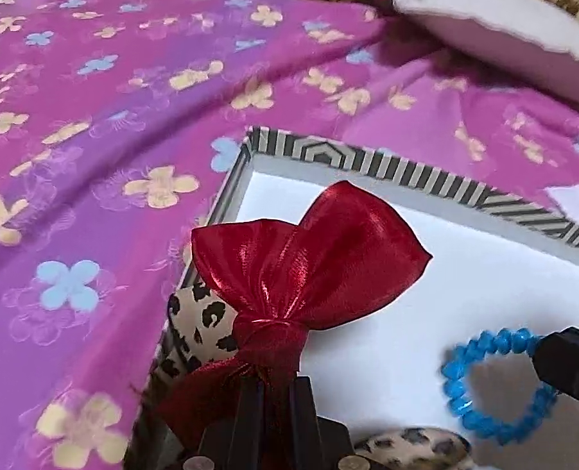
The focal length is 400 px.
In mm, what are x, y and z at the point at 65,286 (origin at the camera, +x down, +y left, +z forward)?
(25, 120, 185)

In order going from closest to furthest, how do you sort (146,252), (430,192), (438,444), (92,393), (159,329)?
(438,444)
(92,393)
(159,329)
(146,252)
(430,192)

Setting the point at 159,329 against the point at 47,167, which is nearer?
the point at 159,329

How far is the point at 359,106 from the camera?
0.297 m

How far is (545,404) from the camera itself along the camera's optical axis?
15.3 centimetres

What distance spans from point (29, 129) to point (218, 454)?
307 millimetres

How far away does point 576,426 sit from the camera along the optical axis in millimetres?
164

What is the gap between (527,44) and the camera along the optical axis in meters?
0.320

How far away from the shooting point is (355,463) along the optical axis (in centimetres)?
7.2

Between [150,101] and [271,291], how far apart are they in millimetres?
195

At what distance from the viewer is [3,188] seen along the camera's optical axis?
7.91 inches

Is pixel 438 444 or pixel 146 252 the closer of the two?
pixel 438 444

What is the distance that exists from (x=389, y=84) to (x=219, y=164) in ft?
0.582

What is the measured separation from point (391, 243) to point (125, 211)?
6.41 inches

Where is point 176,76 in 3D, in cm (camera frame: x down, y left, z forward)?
(-13.8, 9.4, 31.0)

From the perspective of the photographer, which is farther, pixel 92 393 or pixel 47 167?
pixel 47 167

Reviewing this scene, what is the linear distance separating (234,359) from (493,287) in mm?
171

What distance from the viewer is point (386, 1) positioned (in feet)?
1.523

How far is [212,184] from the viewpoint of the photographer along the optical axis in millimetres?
242

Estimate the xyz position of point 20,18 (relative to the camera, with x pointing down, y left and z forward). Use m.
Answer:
(-0.309, 0.352, 0.381)

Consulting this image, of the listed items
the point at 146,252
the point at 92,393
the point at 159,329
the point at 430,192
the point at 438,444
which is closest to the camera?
the point at 438,444

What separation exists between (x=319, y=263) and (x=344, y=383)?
7.4 cm

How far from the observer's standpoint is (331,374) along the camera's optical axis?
173mm
